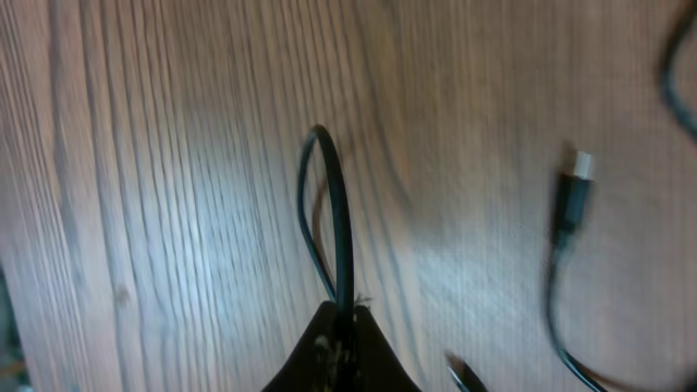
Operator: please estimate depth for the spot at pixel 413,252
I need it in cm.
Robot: 19.3 centimeters
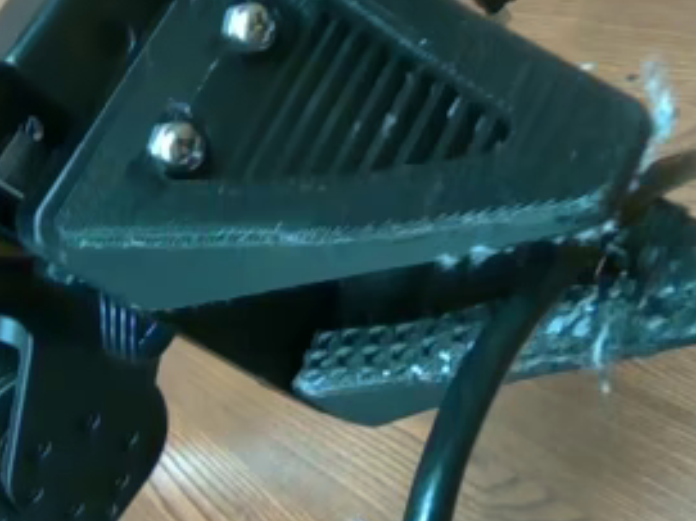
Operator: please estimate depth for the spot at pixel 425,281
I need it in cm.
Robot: 14.6 centimeters
